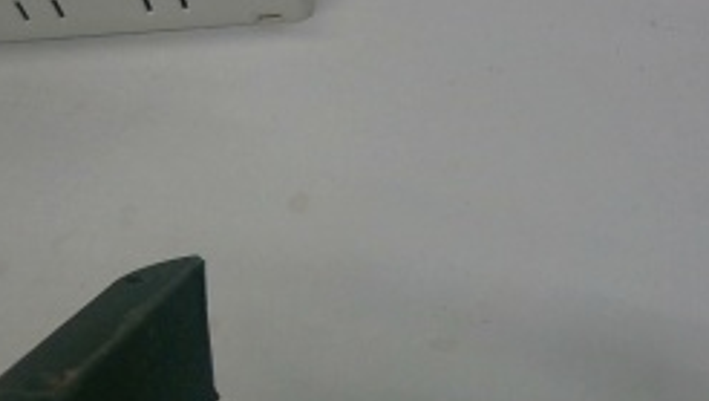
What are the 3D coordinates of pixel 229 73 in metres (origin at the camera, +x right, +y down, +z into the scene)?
(-0.041, -0.042, 0.216)

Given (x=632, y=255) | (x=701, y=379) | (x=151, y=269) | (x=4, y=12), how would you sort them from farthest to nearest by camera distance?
1. (x=4, y=12)
2. (x=632, y=255)
3. (x=701, y=379)
4. (x=151, y=269)

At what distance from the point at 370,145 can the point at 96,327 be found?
0.119m

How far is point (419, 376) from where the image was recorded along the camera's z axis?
134mm

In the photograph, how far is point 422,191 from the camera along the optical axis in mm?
170

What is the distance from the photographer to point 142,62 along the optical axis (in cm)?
22.5

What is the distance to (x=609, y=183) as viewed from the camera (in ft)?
0.537

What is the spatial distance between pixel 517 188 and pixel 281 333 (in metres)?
0.073

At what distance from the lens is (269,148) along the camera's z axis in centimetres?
18.9

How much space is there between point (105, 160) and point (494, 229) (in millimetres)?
116

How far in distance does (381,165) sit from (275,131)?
36 millimetres

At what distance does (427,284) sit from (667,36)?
12.5 cm

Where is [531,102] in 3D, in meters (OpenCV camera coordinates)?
(0.054, -0.030, 0.189)

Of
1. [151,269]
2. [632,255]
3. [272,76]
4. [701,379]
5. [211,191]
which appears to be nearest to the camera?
[151,269]

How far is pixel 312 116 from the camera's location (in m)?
0.196

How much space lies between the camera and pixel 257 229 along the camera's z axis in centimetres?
16.8

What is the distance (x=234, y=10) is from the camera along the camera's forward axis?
22.8 cm

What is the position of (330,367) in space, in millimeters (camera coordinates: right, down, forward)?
(-5, 37, 138)

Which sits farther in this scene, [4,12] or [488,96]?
[4,12]

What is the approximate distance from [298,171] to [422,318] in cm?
6.0

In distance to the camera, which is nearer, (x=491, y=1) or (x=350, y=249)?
(x=350, y=249)

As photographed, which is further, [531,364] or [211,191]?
[211,191]

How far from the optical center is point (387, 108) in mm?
195
